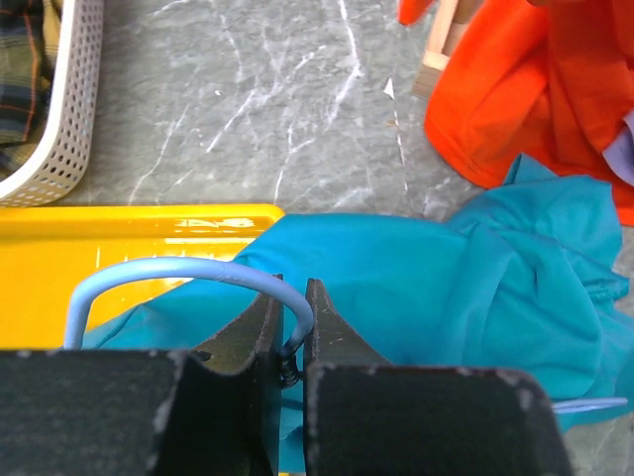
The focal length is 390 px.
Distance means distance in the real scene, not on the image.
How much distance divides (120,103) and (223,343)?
40.2cm

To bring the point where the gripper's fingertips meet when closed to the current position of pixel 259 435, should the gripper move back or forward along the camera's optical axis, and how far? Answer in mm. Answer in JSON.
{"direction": "back", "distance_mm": 86}

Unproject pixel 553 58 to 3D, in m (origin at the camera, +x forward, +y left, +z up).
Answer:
(0.295, -0.183, 0.140)

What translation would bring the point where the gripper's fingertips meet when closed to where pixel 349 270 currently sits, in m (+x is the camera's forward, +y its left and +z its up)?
(0.150, -0.032, -0.005)

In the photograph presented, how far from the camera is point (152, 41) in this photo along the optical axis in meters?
0.41

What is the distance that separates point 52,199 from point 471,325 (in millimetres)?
385

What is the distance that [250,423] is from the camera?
0.06 meters

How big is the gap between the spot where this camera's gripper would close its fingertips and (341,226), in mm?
163

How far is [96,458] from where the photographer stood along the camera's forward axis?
0.03 m

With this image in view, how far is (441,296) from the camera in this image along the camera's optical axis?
0.948 feet

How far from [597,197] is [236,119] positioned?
1.112ft

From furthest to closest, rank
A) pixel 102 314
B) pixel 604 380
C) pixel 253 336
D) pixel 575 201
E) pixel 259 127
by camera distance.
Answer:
pixel 259 127, pixel 102 314, pixel 575 201, pixel 604 380, pixel 253 336

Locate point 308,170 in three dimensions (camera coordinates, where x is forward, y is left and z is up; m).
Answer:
(0.385, 0.007, 0.070)

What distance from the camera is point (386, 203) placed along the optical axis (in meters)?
0.38

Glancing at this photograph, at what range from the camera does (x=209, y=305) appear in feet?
1.03

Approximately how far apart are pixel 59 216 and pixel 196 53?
22.0cm

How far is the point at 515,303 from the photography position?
0.28 metres

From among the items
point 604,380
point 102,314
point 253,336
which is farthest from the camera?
point 102,314

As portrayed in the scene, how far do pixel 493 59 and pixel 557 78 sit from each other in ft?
0.17

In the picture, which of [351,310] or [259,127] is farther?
[259,127]

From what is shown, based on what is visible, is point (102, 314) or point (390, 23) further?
point (390, 23)

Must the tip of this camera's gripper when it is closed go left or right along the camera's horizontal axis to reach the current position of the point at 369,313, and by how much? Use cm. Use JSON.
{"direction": "right", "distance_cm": 4.6}

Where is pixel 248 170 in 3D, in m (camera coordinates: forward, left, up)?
(0.386, 0.067, 0.070)

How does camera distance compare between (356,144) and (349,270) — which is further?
(356,144)

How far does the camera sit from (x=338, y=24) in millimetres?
416

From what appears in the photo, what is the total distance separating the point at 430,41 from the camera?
35.4 centimetres

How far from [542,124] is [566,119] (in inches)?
0.91
